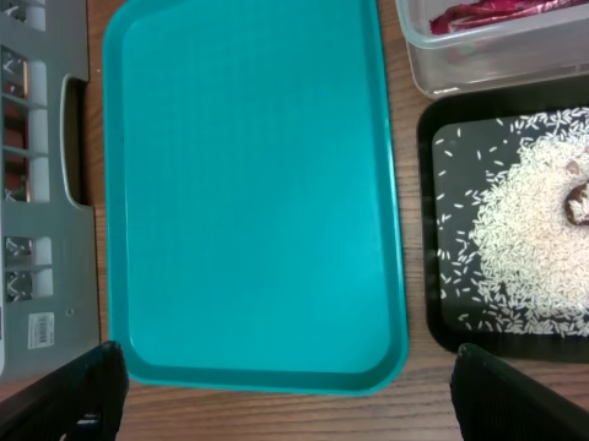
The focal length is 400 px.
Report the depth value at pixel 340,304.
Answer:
About 35 cm
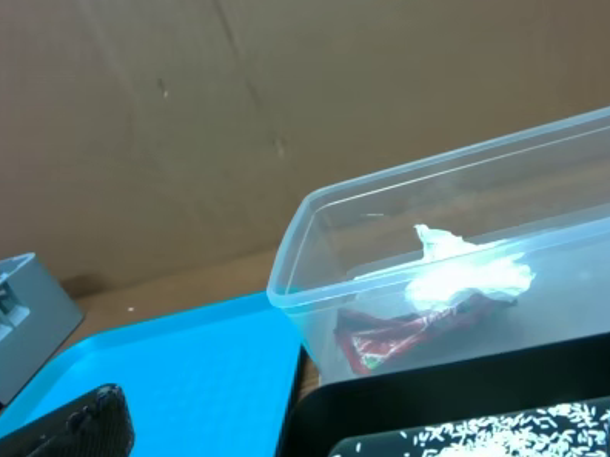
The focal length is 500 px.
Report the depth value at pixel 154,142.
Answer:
About 64 cm
